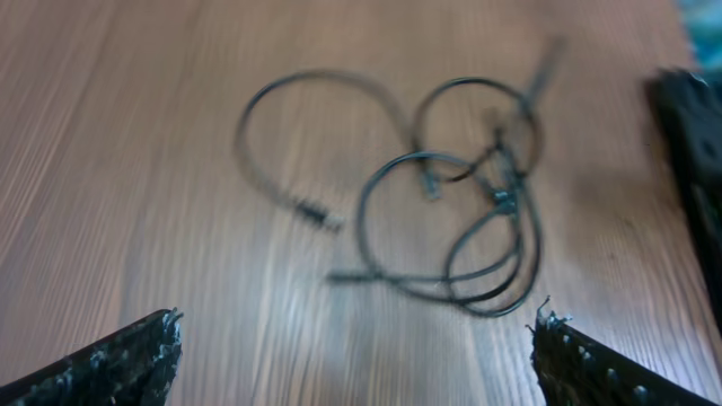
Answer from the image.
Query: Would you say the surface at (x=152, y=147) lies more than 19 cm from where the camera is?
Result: Yes
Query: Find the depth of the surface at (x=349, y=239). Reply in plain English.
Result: The surface at (x=349, y=239) has a depth from the camera of 32 cm.
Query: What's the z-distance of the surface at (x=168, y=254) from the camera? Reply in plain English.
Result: The photo places the surface at (x=168, y=254) at a depth of 31 cm.
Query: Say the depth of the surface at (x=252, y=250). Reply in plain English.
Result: From the lens, the surface at (x=252, y=250) is about 31 cm away.
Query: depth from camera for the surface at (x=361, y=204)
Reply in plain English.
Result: The scene depth at the surface at (x=361, y=204) is 33 cm.
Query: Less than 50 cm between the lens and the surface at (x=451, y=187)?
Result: Yes
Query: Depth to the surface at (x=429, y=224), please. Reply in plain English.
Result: Relative to the camera, the surface at (x=429, y=224) sits at a depth of 32 cm.
